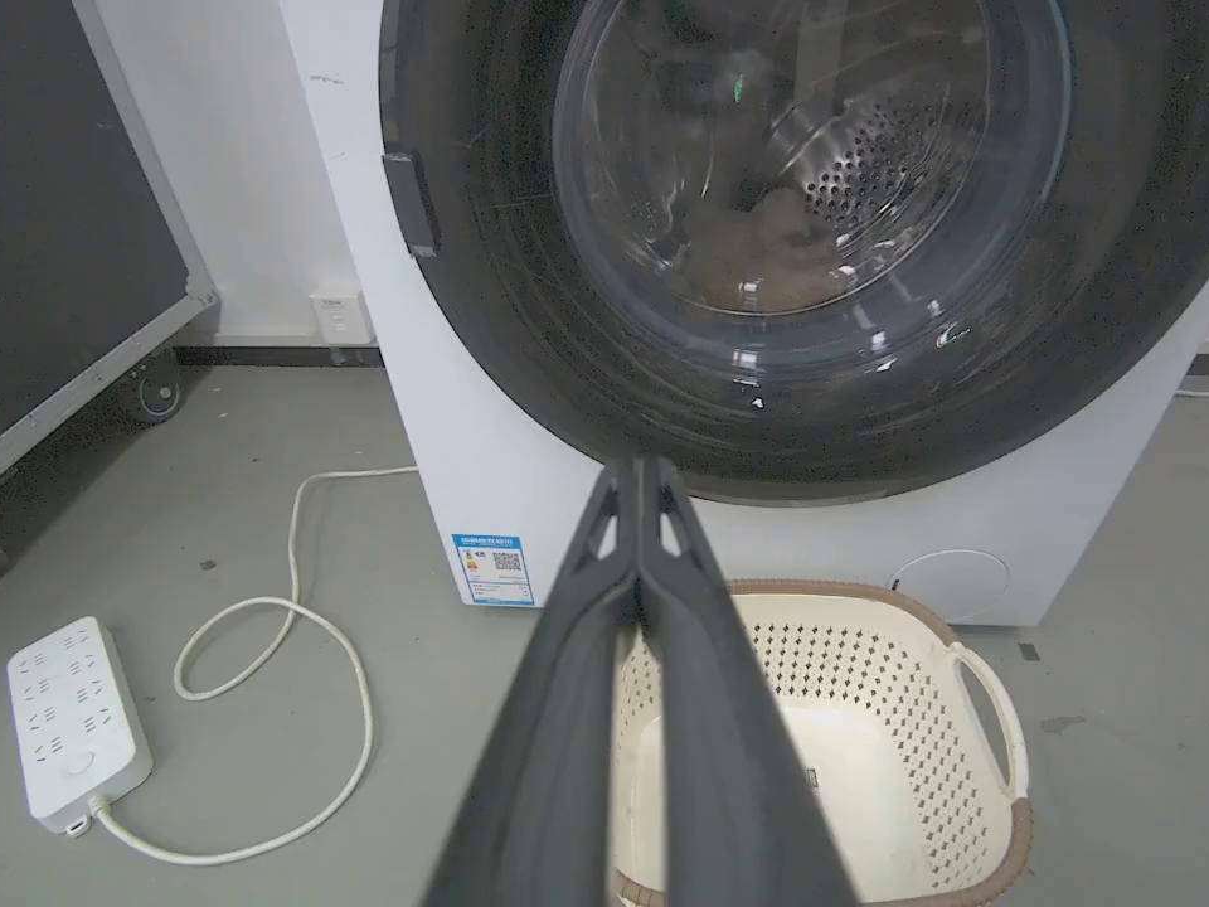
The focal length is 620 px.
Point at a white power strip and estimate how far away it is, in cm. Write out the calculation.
Position in the image: (82, 745)
Endpoints: (19, 747), (133, 708)
Apparent span = sqrt((133 - 19)^2 + (747 - 708)^2) = 120 px
Real span: about 10.9 cm
Depth = focal length * real span / apparent span = 620 * 10.9 / 120 = 56.3 cm
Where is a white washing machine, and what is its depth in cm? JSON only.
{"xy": [810, 243], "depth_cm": 43.3}
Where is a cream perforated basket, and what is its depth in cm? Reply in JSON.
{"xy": [867, 663], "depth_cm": 56.4}
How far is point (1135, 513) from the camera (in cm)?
79.3
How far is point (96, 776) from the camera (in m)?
0.539
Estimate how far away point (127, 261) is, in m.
0.909
